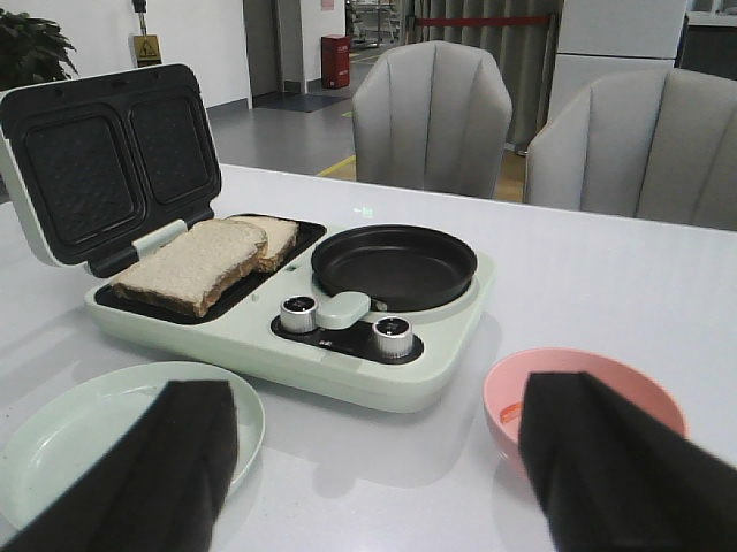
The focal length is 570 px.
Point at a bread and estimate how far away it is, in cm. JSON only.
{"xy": [185, 276], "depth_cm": 52.5}
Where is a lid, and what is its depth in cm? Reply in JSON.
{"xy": [108, 158], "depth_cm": 57.7}
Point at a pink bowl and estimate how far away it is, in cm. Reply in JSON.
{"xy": [504, 382], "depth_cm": 43.6}
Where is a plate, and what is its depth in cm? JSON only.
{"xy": [62, 439], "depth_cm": 43.9}
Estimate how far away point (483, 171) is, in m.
1.764
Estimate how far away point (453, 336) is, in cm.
46.8
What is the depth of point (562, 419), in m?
0.088
